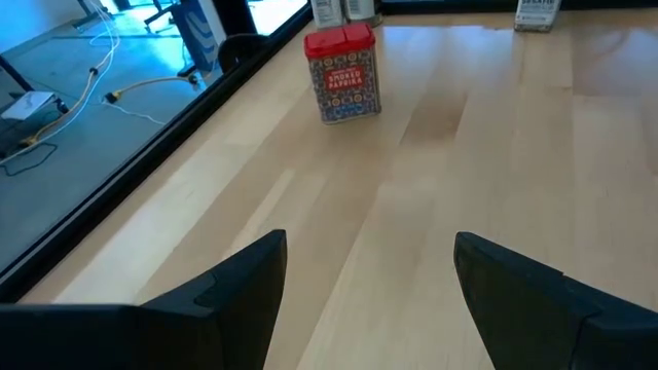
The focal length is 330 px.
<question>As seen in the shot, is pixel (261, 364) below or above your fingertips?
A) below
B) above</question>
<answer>A</answer>
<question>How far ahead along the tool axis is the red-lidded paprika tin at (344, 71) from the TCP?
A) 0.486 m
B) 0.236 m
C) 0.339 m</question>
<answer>B</answer>
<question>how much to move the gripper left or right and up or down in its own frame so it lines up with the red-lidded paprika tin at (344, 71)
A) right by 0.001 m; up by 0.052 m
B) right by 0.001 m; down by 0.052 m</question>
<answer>A</answer>
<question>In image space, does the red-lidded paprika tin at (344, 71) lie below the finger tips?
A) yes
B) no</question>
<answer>B</answer>
